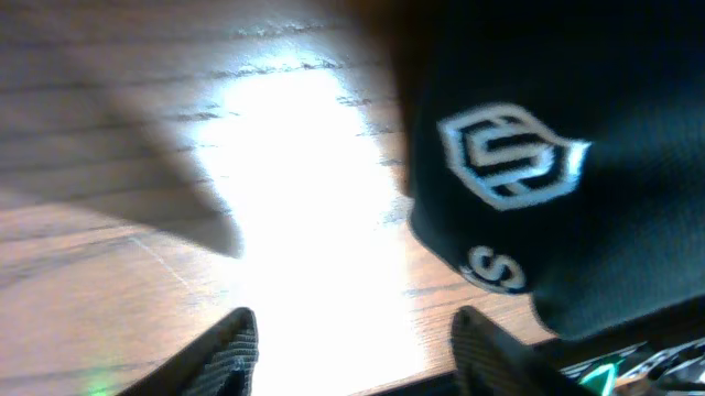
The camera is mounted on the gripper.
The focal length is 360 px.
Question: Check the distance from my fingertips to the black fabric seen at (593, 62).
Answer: 3.1 in

